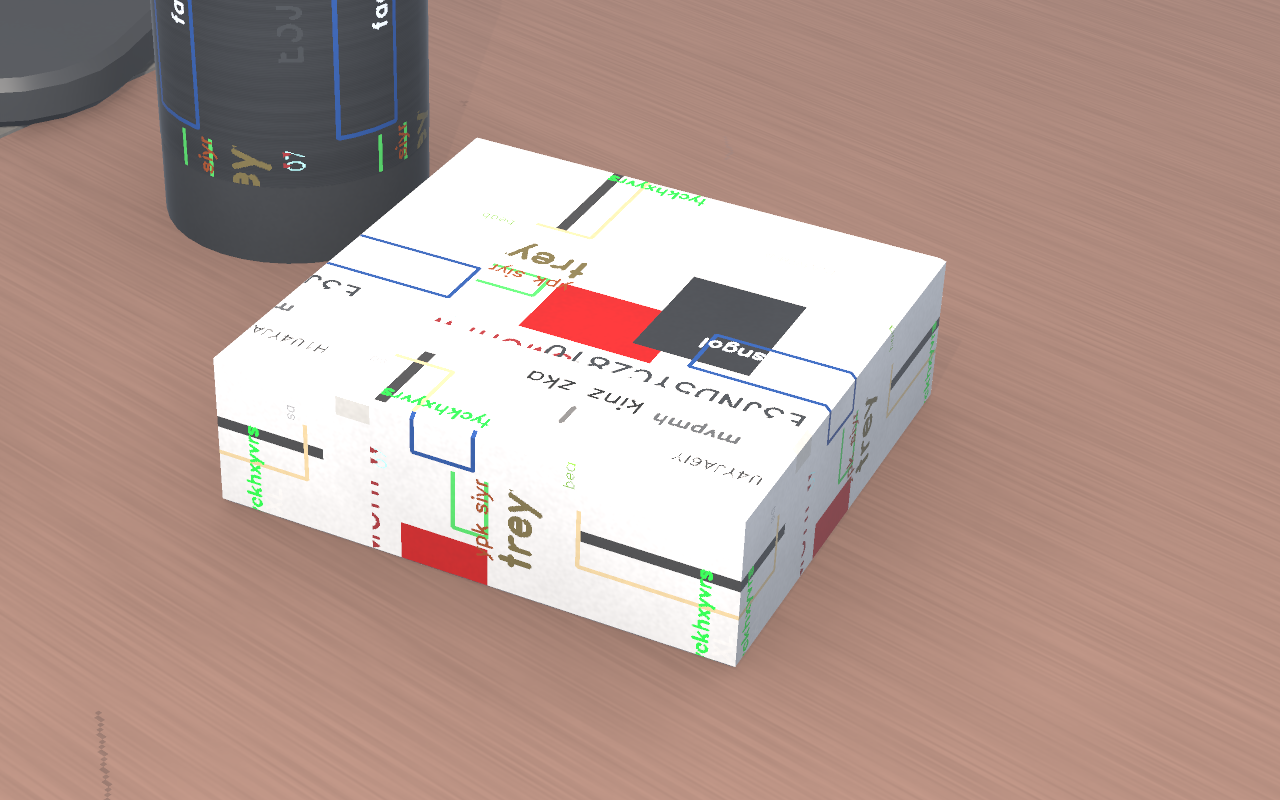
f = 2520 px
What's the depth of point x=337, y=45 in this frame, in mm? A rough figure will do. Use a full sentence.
The camera sees point x=337, y=45 at a depth of 417 mm.

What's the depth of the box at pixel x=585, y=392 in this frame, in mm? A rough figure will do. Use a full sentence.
The camera sees the box at pixel x=585, y=392 at a depth of 358 mm.

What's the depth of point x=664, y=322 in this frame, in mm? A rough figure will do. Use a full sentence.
The camera sees point x=664, y=322 at a depth of 375 mm.

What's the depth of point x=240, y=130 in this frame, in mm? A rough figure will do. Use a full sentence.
The camera sees point x=240, y=130 at a depth of 424 mm.

